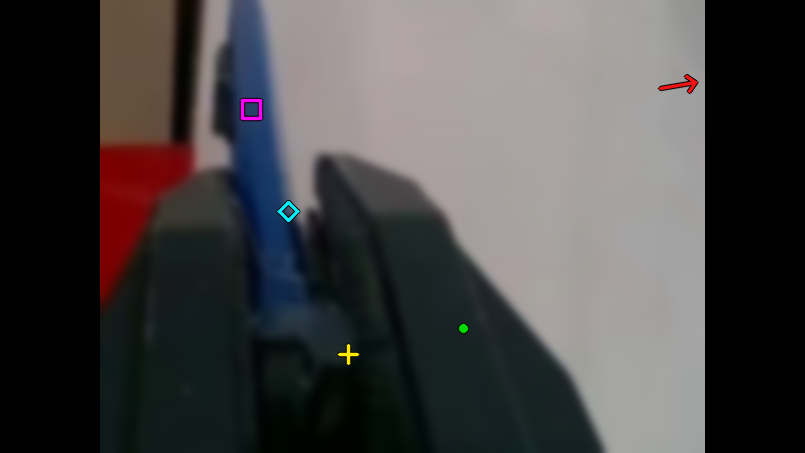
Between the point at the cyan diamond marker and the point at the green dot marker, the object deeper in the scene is the point at the cyan diamond marker.
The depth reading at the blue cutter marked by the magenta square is 10.8 cm.
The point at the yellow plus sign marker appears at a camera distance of 7.3 cm.
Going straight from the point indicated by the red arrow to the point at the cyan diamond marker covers 23.7 cm.
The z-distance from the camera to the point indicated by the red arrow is 29.9 cm.
